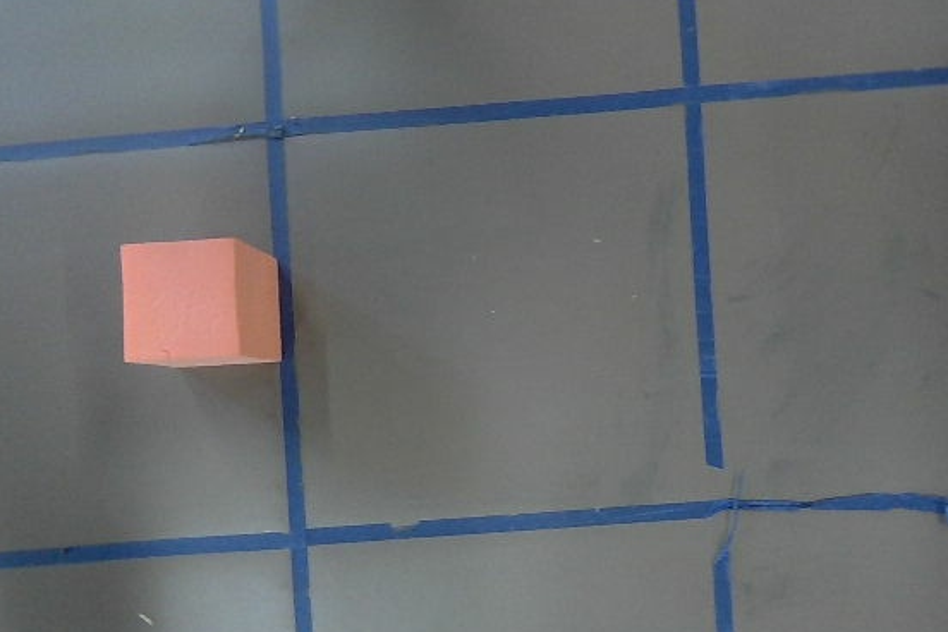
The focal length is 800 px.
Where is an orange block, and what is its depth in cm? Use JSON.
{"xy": [201, 299], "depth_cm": 40.8}
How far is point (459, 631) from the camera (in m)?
0.467
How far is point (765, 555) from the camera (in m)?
0.463
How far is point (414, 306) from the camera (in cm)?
46.6
